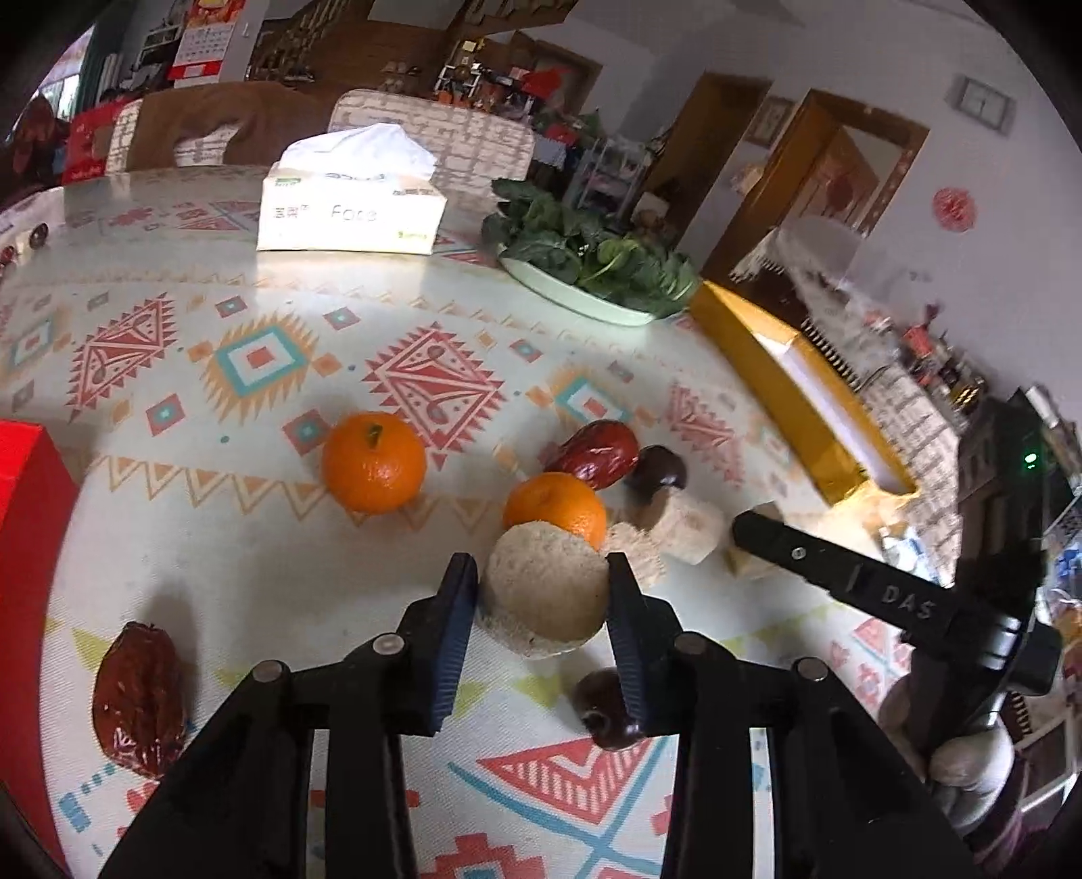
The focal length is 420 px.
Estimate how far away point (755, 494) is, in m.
0.251
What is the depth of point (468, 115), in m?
0.593
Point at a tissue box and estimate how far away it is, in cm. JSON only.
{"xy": [306, 211], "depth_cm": 21.5}
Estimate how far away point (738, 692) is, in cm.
6.1
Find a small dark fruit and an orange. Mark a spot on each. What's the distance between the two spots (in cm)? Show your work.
Small dark fruit: at (659, 468), depth ≈ 19.3 cm
Orange: at (373, 456), depth ≈ 12.3 cm
Gap in the image plane ≈ 10.9 cm
Depth gap = 19.3 − 12.3 = 7.0 cm
Total distance = √(gap in the image plane² + depth gap²) = √(10.9² + 7.0²) = 13.0 cm
